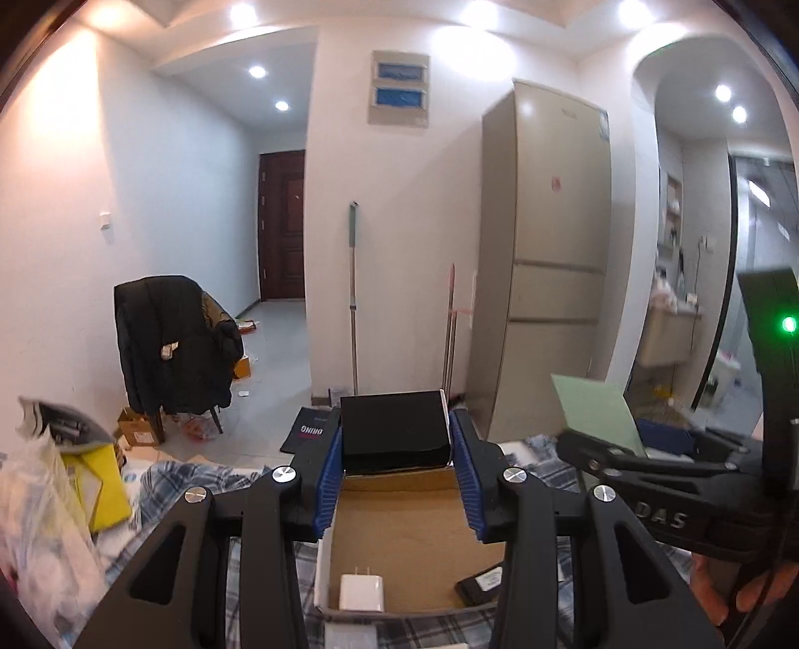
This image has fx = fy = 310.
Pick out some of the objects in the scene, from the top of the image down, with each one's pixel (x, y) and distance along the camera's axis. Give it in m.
brown wooden door: [281, 183], 3.670 m
beige refrigerator: [546, 199], 1.075 m
black jacket: [180, 350], 1.103 m
small cardboard box: [242, 369], 2.065 m
clear plastic bag: [201, 428], 1.411 m
small cardboard box: [412, 530], 0.314 m
white charger: [358, 592], 0.216 m

